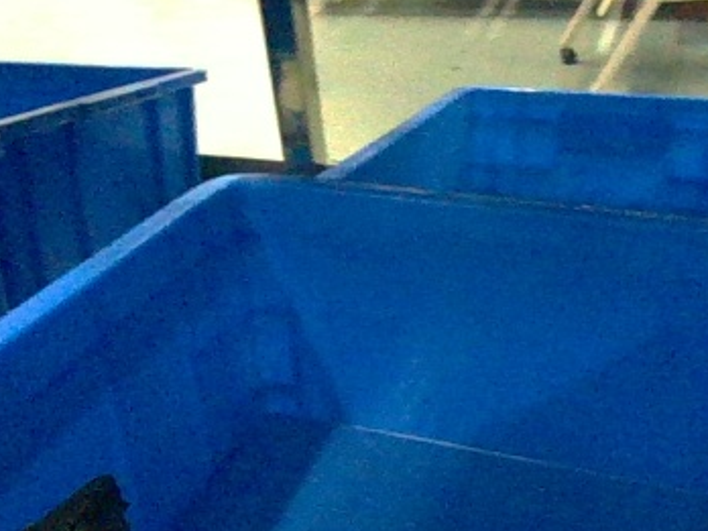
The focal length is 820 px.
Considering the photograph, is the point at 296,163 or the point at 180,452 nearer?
the point at 180,452

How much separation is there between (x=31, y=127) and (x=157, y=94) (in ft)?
0.71

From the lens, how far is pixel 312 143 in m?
0.93

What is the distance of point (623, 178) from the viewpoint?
2.669 feet

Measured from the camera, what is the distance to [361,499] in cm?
45.4

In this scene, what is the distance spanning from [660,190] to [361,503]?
50.7cm

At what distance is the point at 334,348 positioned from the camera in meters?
0.49

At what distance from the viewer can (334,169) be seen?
566mm

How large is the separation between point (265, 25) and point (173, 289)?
20.67 inches

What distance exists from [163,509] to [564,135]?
1.841 ft

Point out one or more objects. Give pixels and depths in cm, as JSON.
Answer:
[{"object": "blue box", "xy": [218, 206], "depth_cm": 45.3}]

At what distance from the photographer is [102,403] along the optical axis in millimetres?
369

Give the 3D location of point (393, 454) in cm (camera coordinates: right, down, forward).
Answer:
(2.4, 11.5, 48.5)

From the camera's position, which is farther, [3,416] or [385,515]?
[385,515]

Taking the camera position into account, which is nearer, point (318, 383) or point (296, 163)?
point (318, 383)

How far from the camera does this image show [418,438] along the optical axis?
496 millimetres

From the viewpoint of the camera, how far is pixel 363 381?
49.5cm

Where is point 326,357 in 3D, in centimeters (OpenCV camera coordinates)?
(-1.7, 5.7, 49.7)
